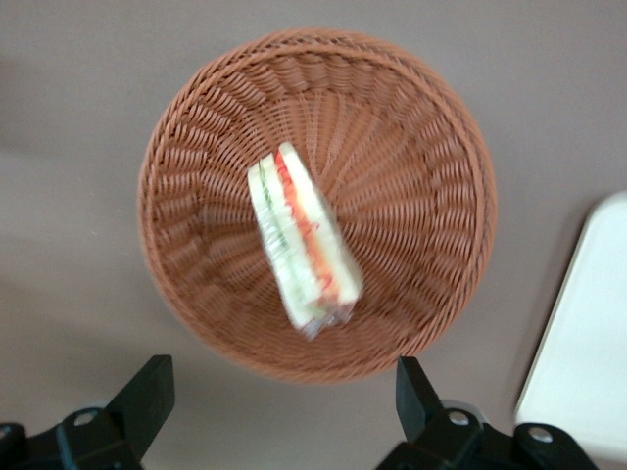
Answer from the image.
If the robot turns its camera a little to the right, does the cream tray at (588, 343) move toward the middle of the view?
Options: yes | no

yes

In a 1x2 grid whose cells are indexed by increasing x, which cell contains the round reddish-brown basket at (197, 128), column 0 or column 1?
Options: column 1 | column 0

column 0

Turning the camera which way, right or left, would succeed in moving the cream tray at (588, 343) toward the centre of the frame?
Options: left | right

right

